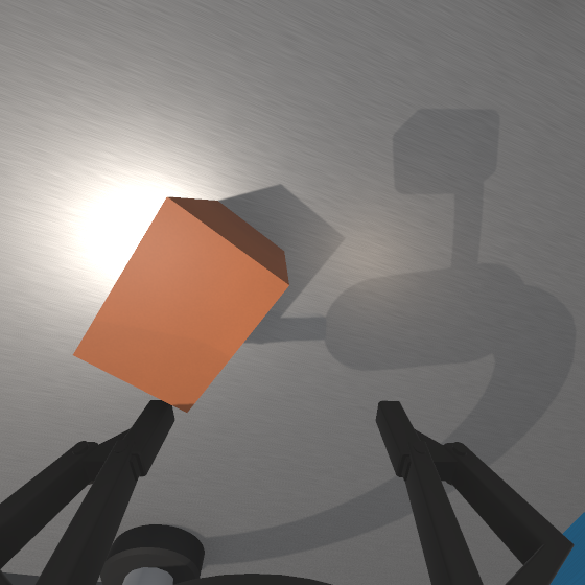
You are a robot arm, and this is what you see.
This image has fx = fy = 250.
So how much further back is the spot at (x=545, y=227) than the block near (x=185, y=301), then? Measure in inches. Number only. 2.9
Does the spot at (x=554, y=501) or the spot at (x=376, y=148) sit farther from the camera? spot at (x=554, y=501)
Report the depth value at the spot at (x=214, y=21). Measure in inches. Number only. 4.8
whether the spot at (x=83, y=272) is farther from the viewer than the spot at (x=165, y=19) Yes.
